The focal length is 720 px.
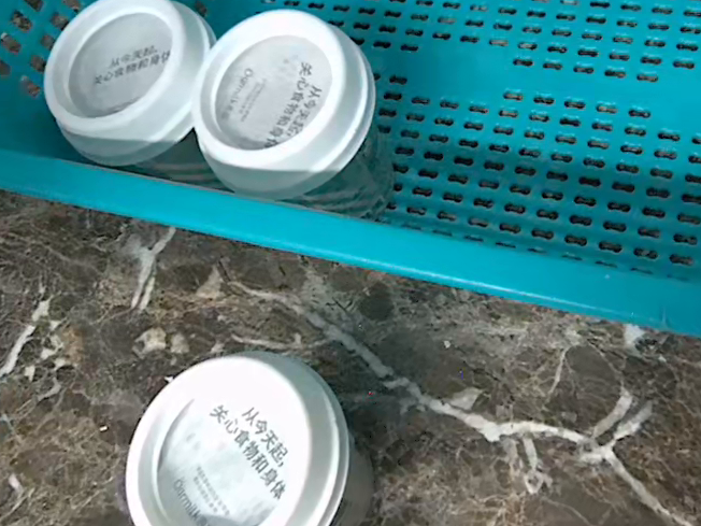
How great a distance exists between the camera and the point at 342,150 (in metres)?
0.279

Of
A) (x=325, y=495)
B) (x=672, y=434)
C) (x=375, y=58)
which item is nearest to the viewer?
(x=325, y=495)

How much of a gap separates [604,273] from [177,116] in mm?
192

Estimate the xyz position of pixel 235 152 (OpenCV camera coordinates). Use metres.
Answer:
(-0.039, -0.038, 0.282)

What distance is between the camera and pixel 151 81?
1.058ft

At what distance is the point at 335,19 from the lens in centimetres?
39.7

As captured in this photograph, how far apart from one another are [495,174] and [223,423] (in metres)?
0.157

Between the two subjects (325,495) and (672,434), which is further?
(672,434)

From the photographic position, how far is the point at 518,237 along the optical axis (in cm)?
31.5

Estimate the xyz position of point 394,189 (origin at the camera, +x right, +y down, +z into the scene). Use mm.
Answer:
(23, -32, 347)

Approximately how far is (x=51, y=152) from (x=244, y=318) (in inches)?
4.16

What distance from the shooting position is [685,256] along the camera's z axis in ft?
0.934

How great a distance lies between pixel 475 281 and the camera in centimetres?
20.4

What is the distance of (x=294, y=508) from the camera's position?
0.229 meters

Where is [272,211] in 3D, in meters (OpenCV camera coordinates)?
(-0.022, -0.015, 0.238)

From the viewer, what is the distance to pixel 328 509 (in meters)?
0.237

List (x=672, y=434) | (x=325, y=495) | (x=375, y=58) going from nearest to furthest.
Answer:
(x=325, y=495)
(x=672, y=434)
(x=375, y=58)

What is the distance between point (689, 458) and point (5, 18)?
12.77 inches

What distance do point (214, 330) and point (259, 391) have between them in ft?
0.357

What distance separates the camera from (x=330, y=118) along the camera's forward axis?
0.896 feet

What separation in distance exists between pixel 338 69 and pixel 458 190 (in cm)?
8.7

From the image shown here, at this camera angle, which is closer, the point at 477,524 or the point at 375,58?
the point at 477,524
